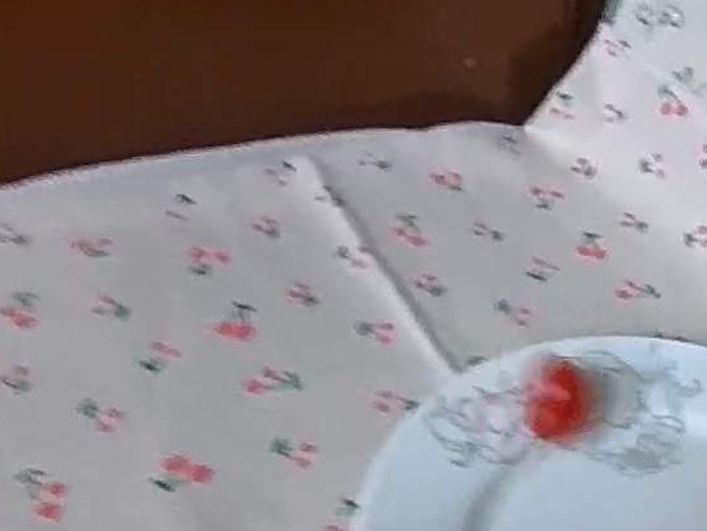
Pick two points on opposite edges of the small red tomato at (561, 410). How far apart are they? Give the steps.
True size: about 2.9 cm
Edges: (561, 356), (561, 442)
Size in the image = 442 - 356 = 86 px
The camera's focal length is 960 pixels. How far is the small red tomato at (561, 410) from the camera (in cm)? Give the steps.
Distance = focal length * true size / size in the image = 960 * 2.9 / 86 = 32.4 cm
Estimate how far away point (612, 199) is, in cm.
42.6
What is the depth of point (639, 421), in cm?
32.1
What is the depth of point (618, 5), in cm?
43.7
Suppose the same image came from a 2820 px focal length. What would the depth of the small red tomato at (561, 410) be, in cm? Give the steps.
Distance = focal length * true size / size in the image = 2820 * 2.9 / 86 = 95.1 cm
